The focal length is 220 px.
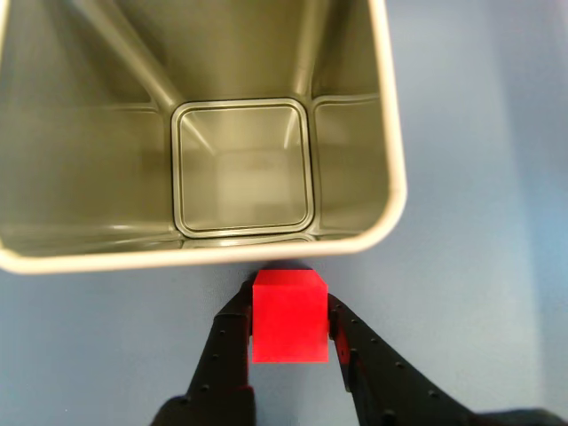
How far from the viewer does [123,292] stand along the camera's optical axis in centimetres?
14.4

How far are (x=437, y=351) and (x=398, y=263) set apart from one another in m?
0.07

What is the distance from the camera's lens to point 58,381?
0.472ft

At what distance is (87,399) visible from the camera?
0.476 ft

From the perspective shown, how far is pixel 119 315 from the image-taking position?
145 millimetres

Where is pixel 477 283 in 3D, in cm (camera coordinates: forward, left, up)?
(14.8, -13.7, -4.8)

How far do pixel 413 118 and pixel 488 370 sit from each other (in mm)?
185

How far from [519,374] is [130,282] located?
0.28 m

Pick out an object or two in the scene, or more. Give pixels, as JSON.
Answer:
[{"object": "tin", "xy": [390, 190]}, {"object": "cube", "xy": [289, 316]}]

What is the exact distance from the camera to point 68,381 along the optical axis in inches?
5.68

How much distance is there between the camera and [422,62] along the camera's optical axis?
149 millimetres

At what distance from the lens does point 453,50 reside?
0.15 metres

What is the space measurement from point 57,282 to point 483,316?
0.29m

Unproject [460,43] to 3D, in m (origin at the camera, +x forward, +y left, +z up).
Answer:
(0.150, -0.128, 0.120)

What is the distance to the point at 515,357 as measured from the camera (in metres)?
0.15
